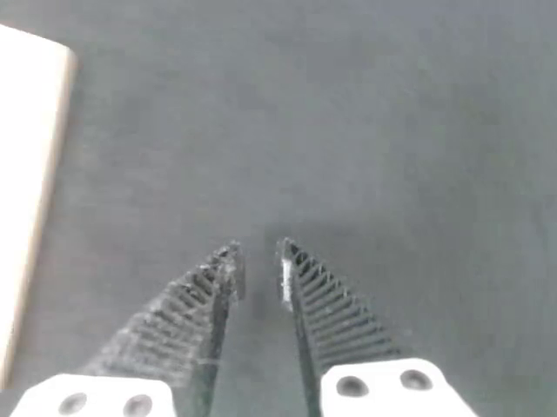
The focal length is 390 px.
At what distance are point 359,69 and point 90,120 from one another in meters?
0.107

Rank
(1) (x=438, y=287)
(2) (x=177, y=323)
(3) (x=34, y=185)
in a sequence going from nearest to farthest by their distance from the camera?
(2) (x=177, y=323) < (3) (x=34, y=185) < (1) (x=438, y=287)

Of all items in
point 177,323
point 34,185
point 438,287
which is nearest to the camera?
point 177,323

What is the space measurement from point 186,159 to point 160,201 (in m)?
0.019

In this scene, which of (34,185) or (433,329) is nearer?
(34,185)

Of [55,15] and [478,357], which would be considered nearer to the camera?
[55,15]

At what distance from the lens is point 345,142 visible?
0.160m

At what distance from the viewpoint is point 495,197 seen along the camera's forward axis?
0.173 metres

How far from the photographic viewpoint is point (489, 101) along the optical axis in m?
0.172

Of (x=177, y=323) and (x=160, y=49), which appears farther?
(x=160, y=49)

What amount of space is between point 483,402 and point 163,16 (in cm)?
21.2

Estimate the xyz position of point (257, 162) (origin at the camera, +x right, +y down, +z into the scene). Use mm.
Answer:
(-6, -16, 155)

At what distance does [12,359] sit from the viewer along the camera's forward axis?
0.147m

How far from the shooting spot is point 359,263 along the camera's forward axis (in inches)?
6.44

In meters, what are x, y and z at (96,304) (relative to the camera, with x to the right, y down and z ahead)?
(-0.067, 0.038, 0.150)

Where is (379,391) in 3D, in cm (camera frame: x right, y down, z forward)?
(1.9, 3.5, 7.3)

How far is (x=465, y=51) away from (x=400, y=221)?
0.079m

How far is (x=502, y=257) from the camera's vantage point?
17.5 centimetres

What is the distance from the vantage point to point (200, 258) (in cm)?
15.3

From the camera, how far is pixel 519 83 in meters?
0.174

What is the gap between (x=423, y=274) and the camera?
169 mm

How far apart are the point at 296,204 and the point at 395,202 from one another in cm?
4.2

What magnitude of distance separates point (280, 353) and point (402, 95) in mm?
118
